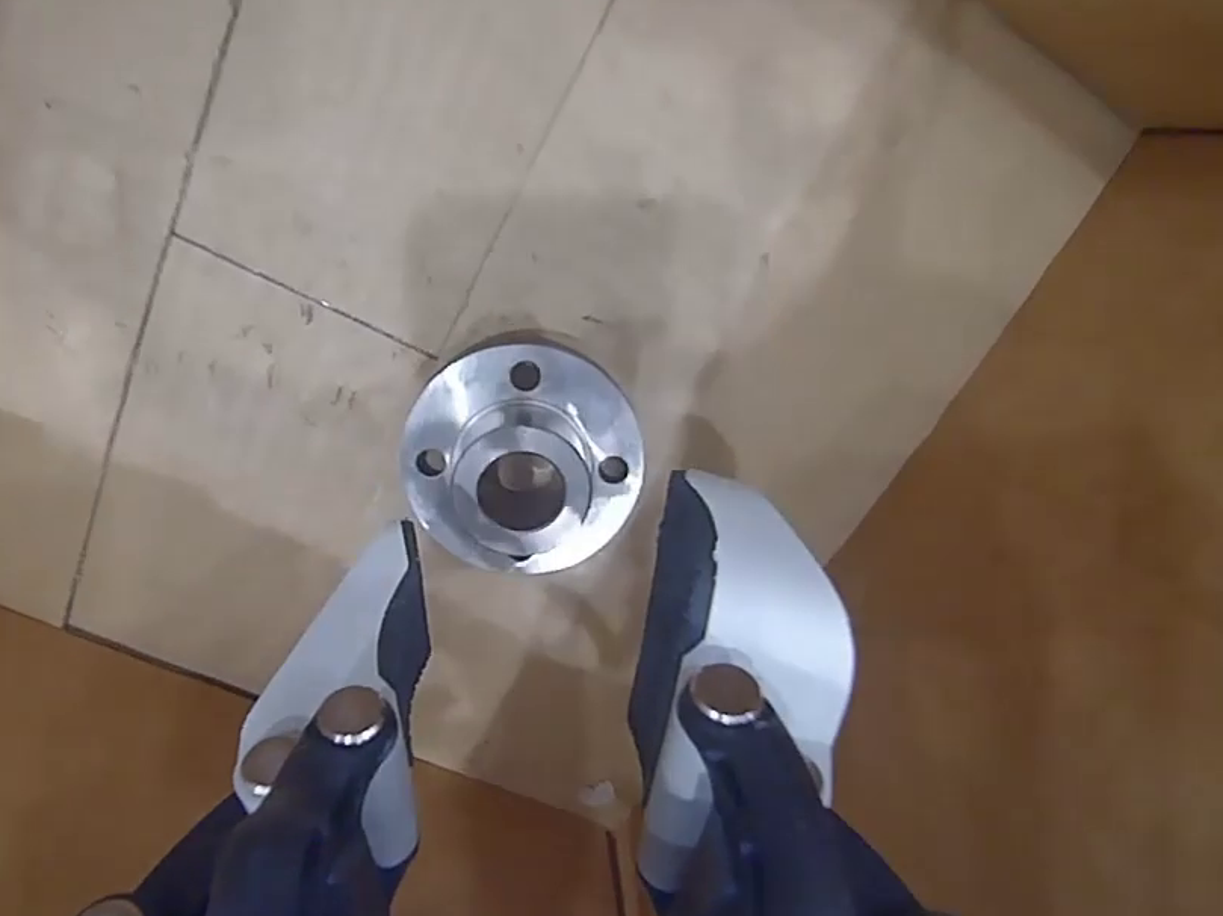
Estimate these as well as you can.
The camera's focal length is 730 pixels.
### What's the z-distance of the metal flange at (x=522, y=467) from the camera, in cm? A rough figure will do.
16

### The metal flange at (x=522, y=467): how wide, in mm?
53

